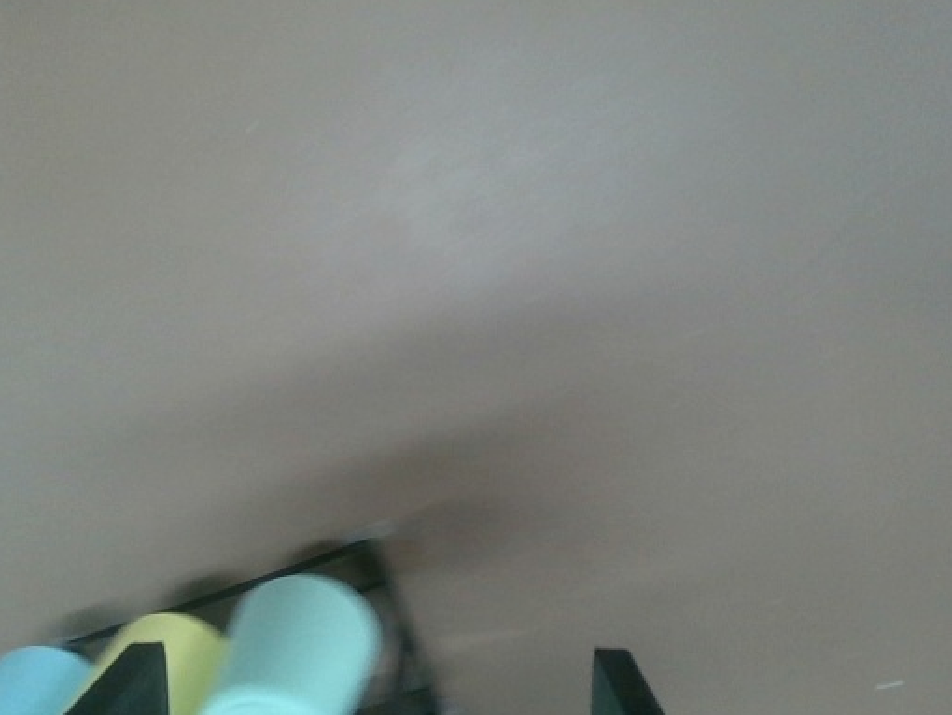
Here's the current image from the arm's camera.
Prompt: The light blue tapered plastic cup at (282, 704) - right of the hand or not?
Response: No.

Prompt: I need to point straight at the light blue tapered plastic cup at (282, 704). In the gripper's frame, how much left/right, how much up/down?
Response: Left: 0.052 meters and down: 0.086 meters.

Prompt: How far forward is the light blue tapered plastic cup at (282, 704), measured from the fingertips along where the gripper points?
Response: 0.134 meters.

